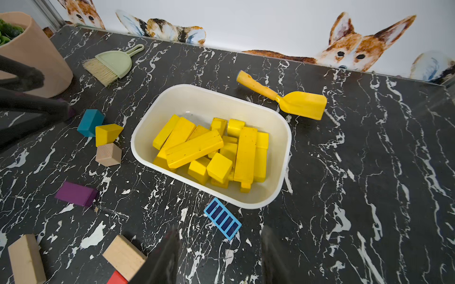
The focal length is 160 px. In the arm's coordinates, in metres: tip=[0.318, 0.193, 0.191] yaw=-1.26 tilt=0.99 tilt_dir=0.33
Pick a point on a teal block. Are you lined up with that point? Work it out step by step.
Teal block: at (89, 123)
Going straight down, the gripper lands at: (225, 239)
Offset right in the picture ≈ -0.272 m
Offset up in the picture ≈ 0.190 m
Picture right, in the arm's axes = (cos(yaw), sin(yaw)) = (cos(-1.26), sin(-1.26)) = (0.306, -0.952)
Picture up, in the arm's axes = (-sin(yaw), cos(yaw)) = (0.952, 0.306)
Move = offset right × picture right + offset up × picture up = -0.272 × (0.306, -0.952) + 0.190 × (0.952, 0.306) = (0.098, 0.317) m
Goal = tip + move = (0.318, 0.193) + (0.098, 0.317) = (0.416, 0.510) m
Length of the move = √(0.098² + 0.317²) = 0.332 m
Lined up (within 0.02 m)? 0.332 ≥ 0.02, so no
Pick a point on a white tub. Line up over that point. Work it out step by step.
White tub: at (197, 98)
Going straight down, the gripper lands at: (225, 239)
Offset right in the picture ≈ -0.054 m
Offset up in the picture ≈ 0.231 m
Picture right, in the arm's axes = (cos(yaw), sin(yaw)) = (cos(-1.26), sin(-1.26)) = (0.306, -0.952)
Picture up, in the arm's axes = (-sin(yaw), cos(yaw)) = (0.952, 0.306)
Move = offset right × picture right + offset up × picture up = -0.054 × (0.306, -0.952) + 0.231 × (0.952, 0.306) = (0.203, 0.122) m
Goal = tip + move = (0.318, 0.193) + (0.203, 0.122) = (0.521, 0.315) m
Length of the move = √(0.203² + 0.122²) = 0.237 m
Lined up before the move (within 0.02 m)? 0.237 ≥ 0.02, so no
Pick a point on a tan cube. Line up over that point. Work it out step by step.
Tan cube: at (108, 154)
Going straight down, the gripper lands at: (225, 239)
Offset right in the picture ≈ -0.207 m
Offset up in the picture ≈ 0.122 m
Picture right, in the arm's axes = (cos(yaw), sin(yaw)) = (cos(-1.26), sin(-1.26)) = (0.306, -0.952)
Picture up, in the arm's axes = (-sin(yaw), cos(yaw)) = (0.952, 0.306)
Move = offset right × picture right + offset up × picture up = -0.207 × (0.306, -0.952) + 0.122 × (0.952, 0.306) = (0.053, 0.234) m
Goal = tip + move = (0.318, 0.193) + (0.053, 0.234) = (0.371, 0.427) m
Length of the move = √(0.053² + 0.234²) = 0.240 m
Lined up before the move (within 0.02 m)? 0.240 ≥ 0.02, so no
